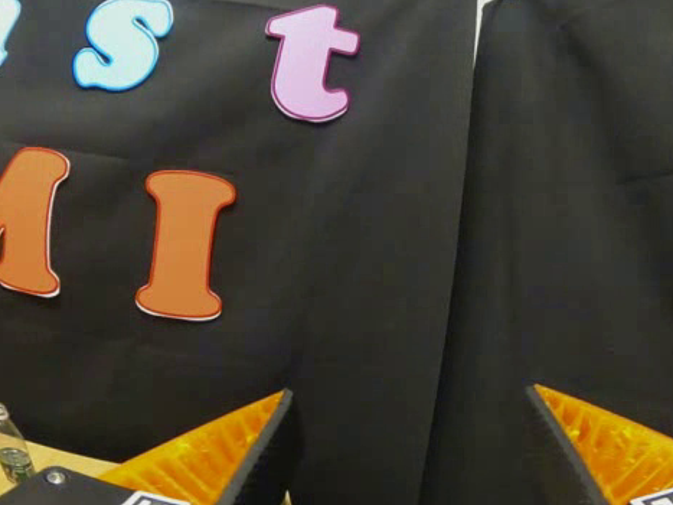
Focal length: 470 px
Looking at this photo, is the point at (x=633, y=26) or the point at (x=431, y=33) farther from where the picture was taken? the point at (x=431, y=33)
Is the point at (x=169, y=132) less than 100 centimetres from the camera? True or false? true
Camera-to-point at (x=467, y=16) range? about 85.3 centimetres
